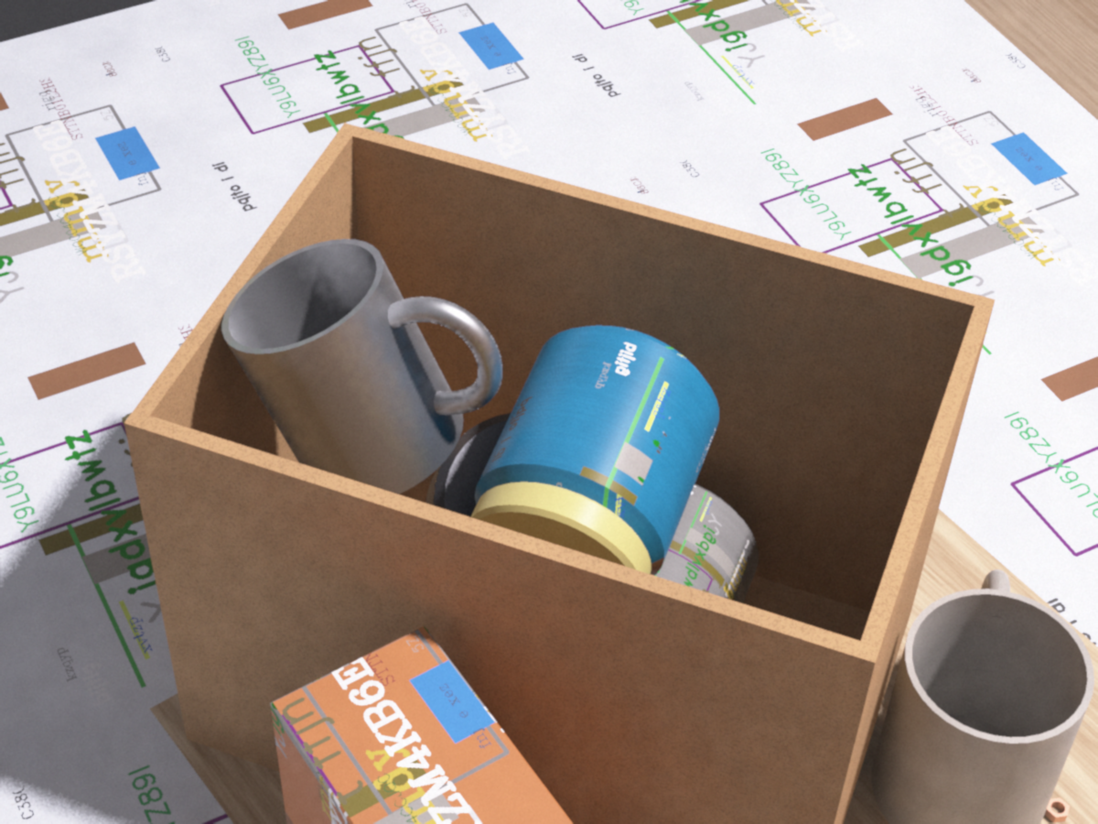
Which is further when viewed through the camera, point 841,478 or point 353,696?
point 841,478

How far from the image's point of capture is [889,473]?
897mm

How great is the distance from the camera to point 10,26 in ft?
4.168

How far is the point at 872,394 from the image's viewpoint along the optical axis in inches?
34.10

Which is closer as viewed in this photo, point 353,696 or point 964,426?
point 353,696

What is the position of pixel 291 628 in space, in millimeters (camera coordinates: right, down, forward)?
(-108, 91, 811)

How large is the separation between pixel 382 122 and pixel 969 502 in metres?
0.450

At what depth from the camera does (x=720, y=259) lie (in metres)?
0.844

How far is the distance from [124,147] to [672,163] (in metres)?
0.341

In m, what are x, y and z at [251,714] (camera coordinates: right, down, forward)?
(-0.134, 0.136, 0.874)

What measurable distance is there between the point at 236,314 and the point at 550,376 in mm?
132

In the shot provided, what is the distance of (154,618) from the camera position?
3.153 ft

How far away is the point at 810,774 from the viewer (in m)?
0.746

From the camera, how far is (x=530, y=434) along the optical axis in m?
0.782

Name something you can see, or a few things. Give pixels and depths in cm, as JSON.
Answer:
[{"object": "jar", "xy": [602, 447], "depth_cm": 77.1}, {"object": "mug", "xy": [357, 367], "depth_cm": 76.7}]

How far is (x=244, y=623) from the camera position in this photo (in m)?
0.822

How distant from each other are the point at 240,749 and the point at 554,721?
0.188 m

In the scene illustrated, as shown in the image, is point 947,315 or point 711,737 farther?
point 947,315
